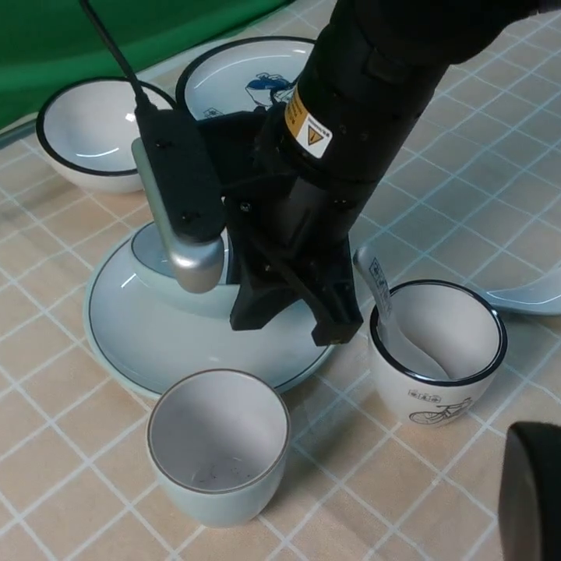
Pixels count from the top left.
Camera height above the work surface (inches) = 15.3
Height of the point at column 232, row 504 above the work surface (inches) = 2.5
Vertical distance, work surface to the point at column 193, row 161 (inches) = 7.2
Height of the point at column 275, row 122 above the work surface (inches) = 7.5
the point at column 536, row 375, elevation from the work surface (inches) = 0.0
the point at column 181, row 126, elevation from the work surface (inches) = 7.3
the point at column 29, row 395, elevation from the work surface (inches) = 0.0
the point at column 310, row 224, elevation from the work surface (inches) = 6.1
